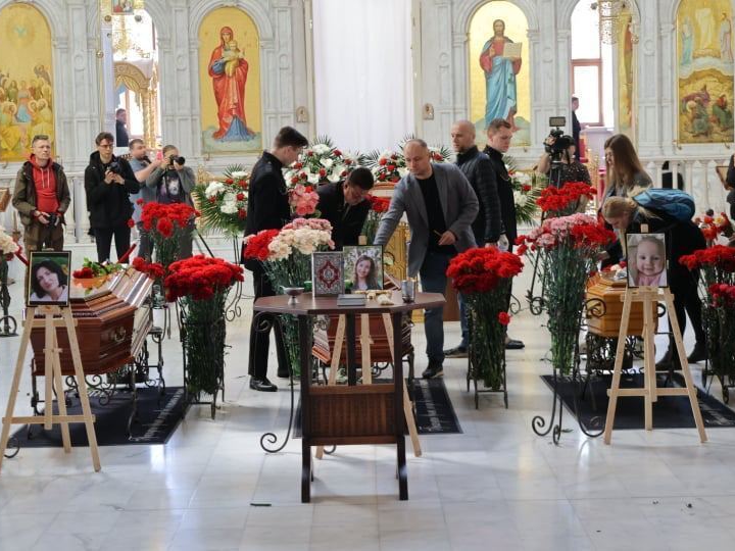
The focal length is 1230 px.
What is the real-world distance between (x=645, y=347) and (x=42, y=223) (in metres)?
6.93

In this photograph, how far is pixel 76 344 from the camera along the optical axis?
18.0 ft

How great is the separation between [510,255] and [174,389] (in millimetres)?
2203

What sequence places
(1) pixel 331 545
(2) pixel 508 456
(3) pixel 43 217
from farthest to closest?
(3) pixel 43 217, (2) pixel 508 456, (1) pixel 331 545

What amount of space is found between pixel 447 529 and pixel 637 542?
0.69 metres

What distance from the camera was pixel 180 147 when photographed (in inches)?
773

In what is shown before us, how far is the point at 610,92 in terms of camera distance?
24.8 m

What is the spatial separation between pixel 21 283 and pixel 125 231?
3.26m

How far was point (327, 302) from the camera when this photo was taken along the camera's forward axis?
17.6 ft

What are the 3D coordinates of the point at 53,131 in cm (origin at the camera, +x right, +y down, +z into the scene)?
(-499, -230, 1954)

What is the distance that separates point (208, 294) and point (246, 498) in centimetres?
195

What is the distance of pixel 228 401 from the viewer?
713 cm

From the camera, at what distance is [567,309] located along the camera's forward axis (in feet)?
21.0

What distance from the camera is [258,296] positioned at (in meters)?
7.70

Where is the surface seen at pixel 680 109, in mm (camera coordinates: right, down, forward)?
(4898, -2597, 19238)

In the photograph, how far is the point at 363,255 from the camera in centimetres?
569

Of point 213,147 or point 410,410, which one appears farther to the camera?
point 213,147

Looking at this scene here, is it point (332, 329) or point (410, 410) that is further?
point (332, 329)

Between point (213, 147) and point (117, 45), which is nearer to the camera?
point (213, 147)

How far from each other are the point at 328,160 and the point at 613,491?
18.3ft

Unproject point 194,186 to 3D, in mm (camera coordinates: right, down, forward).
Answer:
(-1775, -916, 12600)

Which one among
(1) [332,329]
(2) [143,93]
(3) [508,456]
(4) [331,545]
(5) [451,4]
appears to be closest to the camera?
(4) [331,545]

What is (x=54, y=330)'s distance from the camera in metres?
5.55
